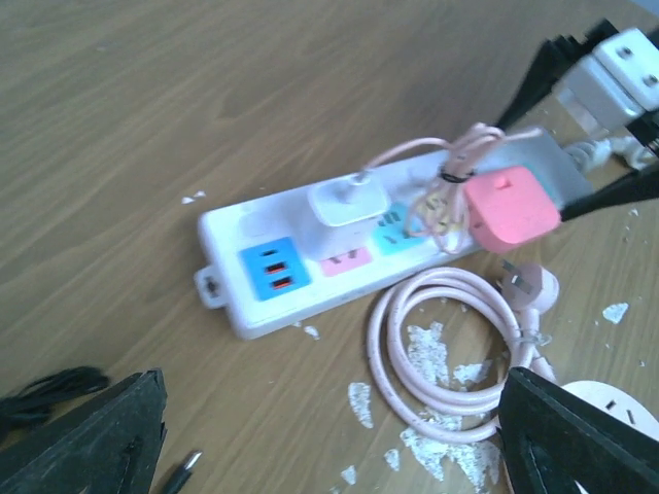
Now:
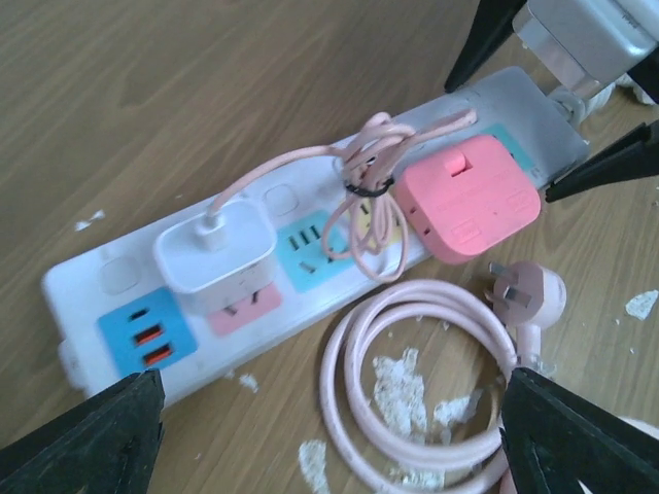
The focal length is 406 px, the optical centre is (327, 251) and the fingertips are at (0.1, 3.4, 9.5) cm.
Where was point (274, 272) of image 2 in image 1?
[366, 239]
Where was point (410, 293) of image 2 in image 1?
[440, 278]
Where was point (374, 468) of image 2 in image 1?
[408, 407]
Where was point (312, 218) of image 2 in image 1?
[394, 207]
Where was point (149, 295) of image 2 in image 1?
[277, 241]
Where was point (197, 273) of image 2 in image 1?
[338, 215]
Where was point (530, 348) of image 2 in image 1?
[531, 325]
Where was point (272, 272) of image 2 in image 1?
[366, 238]
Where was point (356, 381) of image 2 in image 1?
[398, 336]
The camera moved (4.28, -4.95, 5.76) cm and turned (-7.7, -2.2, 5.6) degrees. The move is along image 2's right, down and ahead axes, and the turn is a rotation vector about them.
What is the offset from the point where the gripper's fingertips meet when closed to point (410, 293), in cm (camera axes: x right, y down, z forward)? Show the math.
Same point in image 1: (440, 278)
Lens distortion: small
Corrected for the turn = (440, 278) rotated by (7.7, 2.2, -5.6) degrees = (457, 211)
Shift in y = 211 - 293 = -82 px
Pixels from centre = 211 - 251 = -40 px
Depth = (focal length * move down - pixels from centre * move ahead) / shift = (406 * (-4.95) - (-40) * 5.76) / (-82) = (-2009.7 - (-230.4)) / (-82) = -1779.3 / (-82) = 21.7 cm
Right of the camera = (x - centre x) * depth / focal length = (410 - 327) * 21.7 / 406 = 4.4 cm
Down from the camera = (y - centre y) * depth / focal length = (293 - 251) * 21.7 / 406 = 2.2 cm
Offset = (right, down, depth) - fingertips = (4.4, 2.2, 21.7) - (0.1, 3.4, 9.5) = (4.3, -1.2, 12.2) cm
Is that point where the fingertips would close? no
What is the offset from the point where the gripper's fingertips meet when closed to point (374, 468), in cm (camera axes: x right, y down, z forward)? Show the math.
Same point in image 1: (408, 407)
Lens distortion: small
Corrected for the turn = (408, 407) rotated by (7.7, 2.2, -5.6) degrees = (433, 339)
Shift in y = 339 - 468 = -129 px
Pixels from centre = 339 - 251 = 88 px
Depth = (focal length * move down - pixels from centre * move ahead) / shift = (406 * (-4.95) - 88 * 5.76) / (-129) = (-2009.7 - 506.88) / (-129) = -2516.58 / (-129) = 19.5 cm
Right of the camera ~ 2.3 cm
Down from the camera ~ 10.6 cm
Offset = (right, down, depth) - fingertips = (2.3, 10.6, 19.5) - (0.1, 3.4, 9.5) = (2.2, 7.2, 10.0) cm
Is that point where the fingertips would close? no
